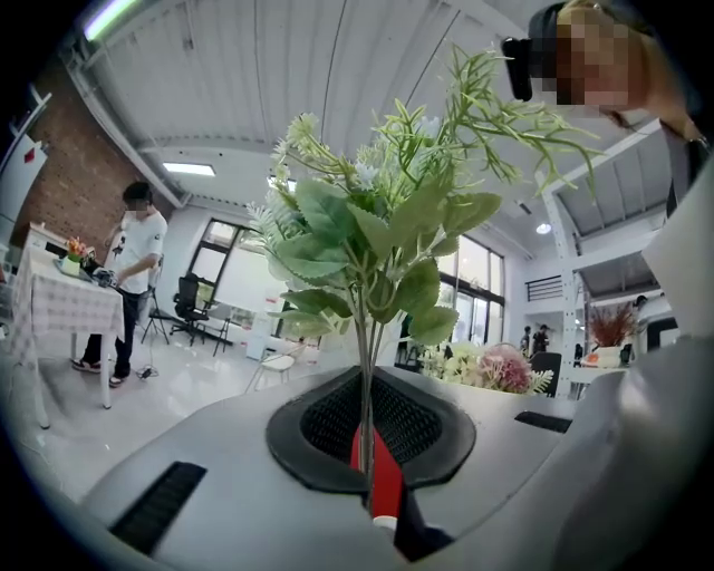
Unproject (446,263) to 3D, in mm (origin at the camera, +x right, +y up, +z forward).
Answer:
(2550, 613, 4612)

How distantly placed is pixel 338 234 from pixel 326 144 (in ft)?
7.411

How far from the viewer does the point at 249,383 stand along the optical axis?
5.546ft

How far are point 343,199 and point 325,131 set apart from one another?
85.21 inches

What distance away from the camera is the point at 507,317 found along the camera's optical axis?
4.177m

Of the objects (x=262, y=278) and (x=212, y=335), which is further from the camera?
(x=262, y=278)

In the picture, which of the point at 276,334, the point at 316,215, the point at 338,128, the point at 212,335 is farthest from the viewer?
the point at 276,334

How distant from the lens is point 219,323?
2.263 meters

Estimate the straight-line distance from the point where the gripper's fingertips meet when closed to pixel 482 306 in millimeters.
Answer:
6036

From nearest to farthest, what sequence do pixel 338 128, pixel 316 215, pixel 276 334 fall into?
pixel 316 215
pixel 338 128
pixel 276 334

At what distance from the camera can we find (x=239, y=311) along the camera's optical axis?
3051 mm

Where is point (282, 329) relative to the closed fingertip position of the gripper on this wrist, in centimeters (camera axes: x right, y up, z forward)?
(-160.5, -88.1, 314.1)

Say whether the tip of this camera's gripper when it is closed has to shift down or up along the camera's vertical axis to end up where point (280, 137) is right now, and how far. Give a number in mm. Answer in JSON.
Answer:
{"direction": "up", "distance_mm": 1849}

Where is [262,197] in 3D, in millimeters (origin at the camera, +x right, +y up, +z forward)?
(-1890, 1690, 2803)

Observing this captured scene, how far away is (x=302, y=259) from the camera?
0.105 metres

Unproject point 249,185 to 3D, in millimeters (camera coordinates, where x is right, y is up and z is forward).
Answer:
(-1999, 1793, 2468)

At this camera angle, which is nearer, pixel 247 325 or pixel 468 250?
pixel 247 325

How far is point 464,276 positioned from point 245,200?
6102 millimetres

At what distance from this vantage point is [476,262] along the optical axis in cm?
497.1

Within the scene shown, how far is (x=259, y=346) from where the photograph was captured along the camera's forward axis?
8.202 feet

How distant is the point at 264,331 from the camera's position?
259.5 centimetres

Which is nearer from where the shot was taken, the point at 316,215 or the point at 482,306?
the point at 316,215

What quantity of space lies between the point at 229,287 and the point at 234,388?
240.0 cm

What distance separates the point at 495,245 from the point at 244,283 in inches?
289.71

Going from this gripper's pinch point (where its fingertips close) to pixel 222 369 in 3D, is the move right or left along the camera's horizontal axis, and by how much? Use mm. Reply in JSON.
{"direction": "left", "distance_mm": 1816}

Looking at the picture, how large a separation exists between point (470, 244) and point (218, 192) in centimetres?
718.2

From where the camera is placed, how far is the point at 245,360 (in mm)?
2212
